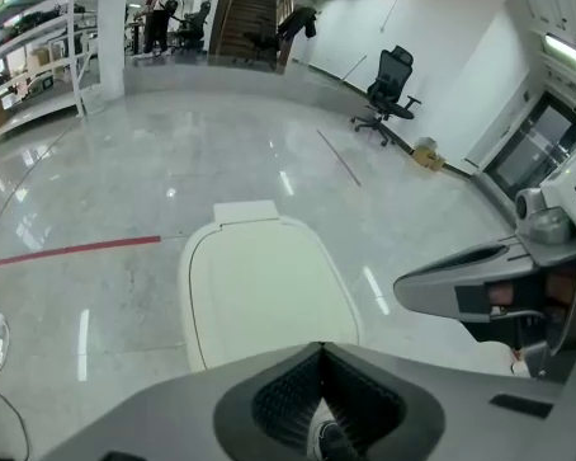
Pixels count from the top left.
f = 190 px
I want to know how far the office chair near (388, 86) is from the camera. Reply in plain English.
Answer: 6.3 ft or so.
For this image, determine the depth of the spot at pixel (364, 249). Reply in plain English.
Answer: The spot at pixel (364, 249) sits about 2.8 ft away.
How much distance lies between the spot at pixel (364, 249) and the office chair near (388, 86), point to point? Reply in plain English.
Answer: Just about 7.6 ft.
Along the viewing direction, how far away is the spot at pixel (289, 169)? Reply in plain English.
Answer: 3.8 ft, roughly.
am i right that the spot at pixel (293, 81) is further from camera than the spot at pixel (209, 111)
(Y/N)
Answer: Y
